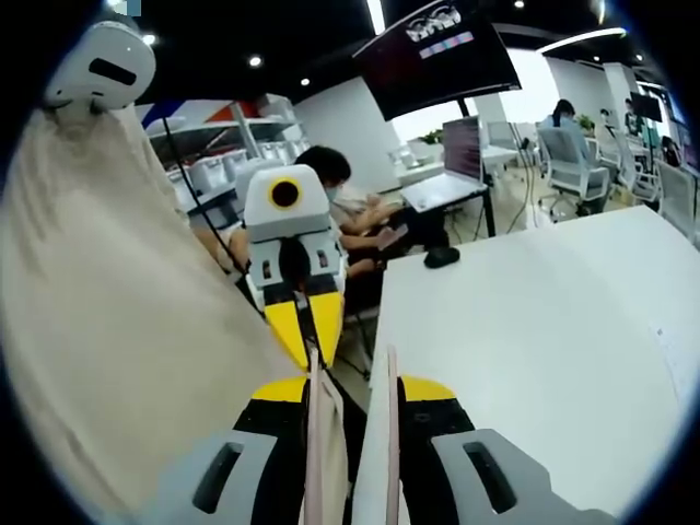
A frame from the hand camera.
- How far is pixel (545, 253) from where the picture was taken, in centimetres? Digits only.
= 44.2
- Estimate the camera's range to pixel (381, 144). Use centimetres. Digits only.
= 406.8
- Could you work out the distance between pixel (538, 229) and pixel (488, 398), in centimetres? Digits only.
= 55.0
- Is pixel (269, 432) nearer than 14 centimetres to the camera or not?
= Yes
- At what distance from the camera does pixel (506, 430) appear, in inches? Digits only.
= 8.0
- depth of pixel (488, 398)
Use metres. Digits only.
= 0.260
